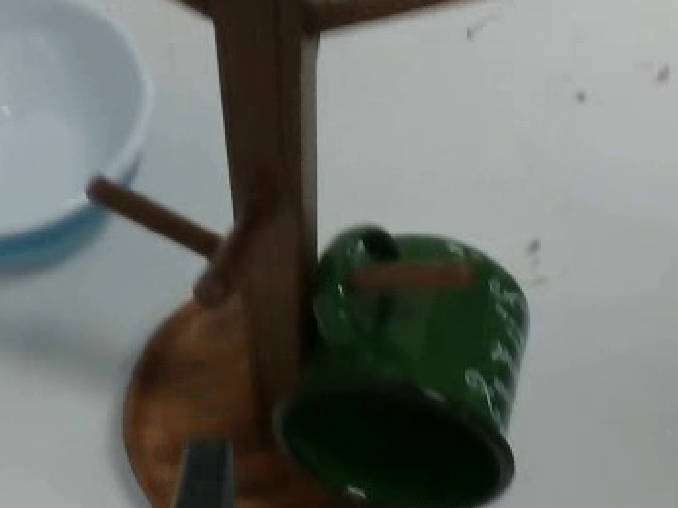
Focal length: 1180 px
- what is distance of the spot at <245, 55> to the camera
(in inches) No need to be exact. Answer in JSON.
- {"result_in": 13}
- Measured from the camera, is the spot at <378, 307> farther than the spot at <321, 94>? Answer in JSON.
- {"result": false}
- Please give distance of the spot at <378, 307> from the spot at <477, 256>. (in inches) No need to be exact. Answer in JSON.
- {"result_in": 2}
